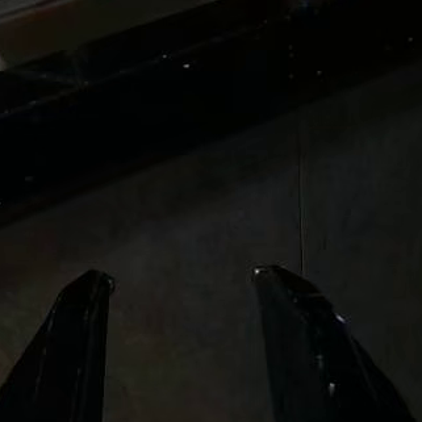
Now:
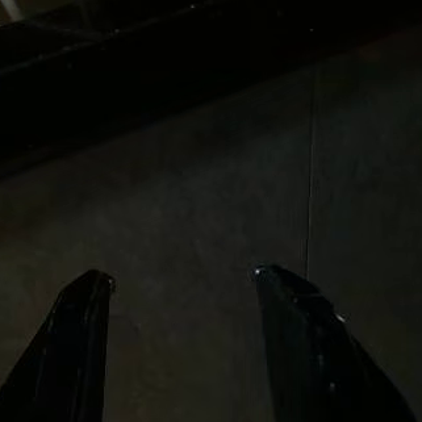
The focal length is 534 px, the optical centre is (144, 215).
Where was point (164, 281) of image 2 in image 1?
[153, 337]
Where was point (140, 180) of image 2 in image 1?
[120, 233]
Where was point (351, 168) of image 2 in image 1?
[344, 213]
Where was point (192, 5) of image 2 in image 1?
[165, 54]
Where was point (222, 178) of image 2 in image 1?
[209, 227]
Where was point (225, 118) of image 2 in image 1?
[208, 167]
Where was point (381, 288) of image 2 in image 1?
[384, 335]
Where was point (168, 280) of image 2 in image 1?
[157, 336]
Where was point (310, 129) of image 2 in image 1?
[299, 174]
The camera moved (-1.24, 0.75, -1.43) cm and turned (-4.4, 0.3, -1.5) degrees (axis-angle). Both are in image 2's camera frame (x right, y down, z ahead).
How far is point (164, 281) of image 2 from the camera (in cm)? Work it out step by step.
Match in image 1: (153, 337)
Lens distortion: small
With the camera's turn undone = (153, 337) rotated by (4.4, -0.3, 1.5) degrees = (147, 295)
Parallax in x = 147 - 164 = -17 px
Pixels from centre = 147 - 144 = 3 px
Depth = (focal length * move right - pixels from centre * move ahead) / parallax = (534 * (-1.24) - 3 * (-1.43)) / (-17) = (-662.16 - (-4.29)) / (-17) = -657.87 / (-17) = 38.7 cm
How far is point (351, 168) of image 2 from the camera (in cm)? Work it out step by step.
Match in image 1: (344, 213)
Lens distortion: small
With the camera's turn undone = (344, 213) rotated by (4.4, -0.3, 1.5) degrees = (342, 177)
Parallax in x = 342 - 351 = -9 px, too small to triangulate
Depth by eye ≈ 40.0 cm
